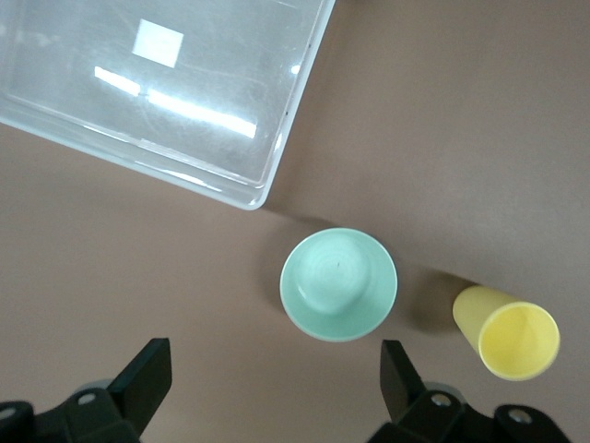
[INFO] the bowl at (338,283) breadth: 4.9 inches
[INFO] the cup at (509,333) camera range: 15.0 inches
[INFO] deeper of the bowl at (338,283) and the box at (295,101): the bowl
